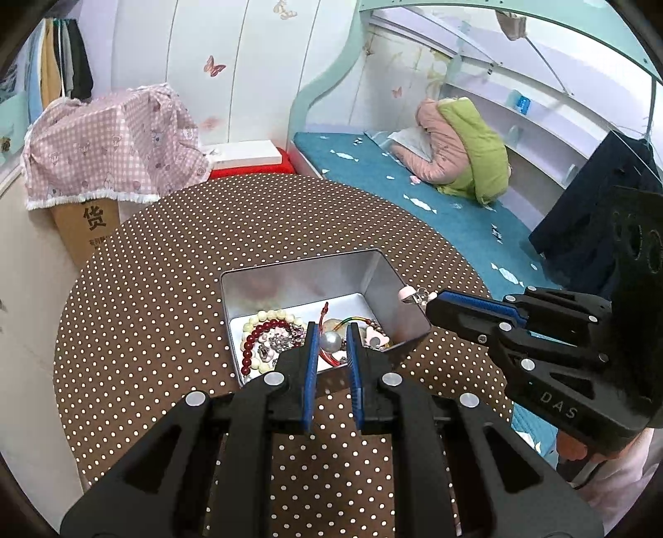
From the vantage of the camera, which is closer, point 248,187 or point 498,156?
point 248,187

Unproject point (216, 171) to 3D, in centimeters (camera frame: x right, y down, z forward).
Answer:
(-58.6, -48.7, 113.9)

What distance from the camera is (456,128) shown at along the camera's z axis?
108.0 cm

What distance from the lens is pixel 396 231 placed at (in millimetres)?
382

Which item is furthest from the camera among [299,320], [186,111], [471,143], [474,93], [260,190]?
[474,93]

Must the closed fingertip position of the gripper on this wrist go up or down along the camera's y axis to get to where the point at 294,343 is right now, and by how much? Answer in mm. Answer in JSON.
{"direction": "down", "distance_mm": 31}

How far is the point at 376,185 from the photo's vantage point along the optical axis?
1123 mm

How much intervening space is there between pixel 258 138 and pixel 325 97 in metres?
0.494

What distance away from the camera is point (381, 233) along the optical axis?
0.369m

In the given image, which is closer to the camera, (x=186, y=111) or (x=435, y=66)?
(x=186, y=111)

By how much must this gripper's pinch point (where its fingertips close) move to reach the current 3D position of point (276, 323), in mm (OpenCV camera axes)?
(-50, 17, 95)

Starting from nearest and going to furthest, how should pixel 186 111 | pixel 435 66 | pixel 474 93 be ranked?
pixel 186 111
pixel 474 93
pixel 435 66

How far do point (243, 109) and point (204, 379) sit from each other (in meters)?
1.512

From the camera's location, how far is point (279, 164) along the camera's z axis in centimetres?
127.6

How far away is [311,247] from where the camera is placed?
1.051ft

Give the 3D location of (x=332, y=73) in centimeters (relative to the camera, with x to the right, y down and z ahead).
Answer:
(0.7, -118.2, 122.3)

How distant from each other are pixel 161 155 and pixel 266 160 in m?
0.555

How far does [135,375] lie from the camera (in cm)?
16.0

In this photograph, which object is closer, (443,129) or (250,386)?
(250,386)

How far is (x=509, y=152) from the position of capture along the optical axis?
47.69 inches

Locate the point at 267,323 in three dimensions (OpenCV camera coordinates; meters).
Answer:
(-0.058, 0.051, 0.221)

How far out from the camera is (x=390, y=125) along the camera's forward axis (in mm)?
1644

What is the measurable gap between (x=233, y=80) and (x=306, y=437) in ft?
5.141

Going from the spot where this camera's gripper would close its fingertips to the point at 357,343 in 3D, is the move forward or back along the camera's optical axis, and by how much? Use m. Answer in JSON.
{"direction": "back", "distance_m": 0.030}

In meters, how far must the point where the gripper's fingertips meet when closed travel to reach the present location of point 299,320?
0.103

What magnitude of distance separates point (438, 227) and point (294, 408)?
103.6cm

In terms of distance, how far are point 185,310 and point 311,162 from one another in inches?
45.16
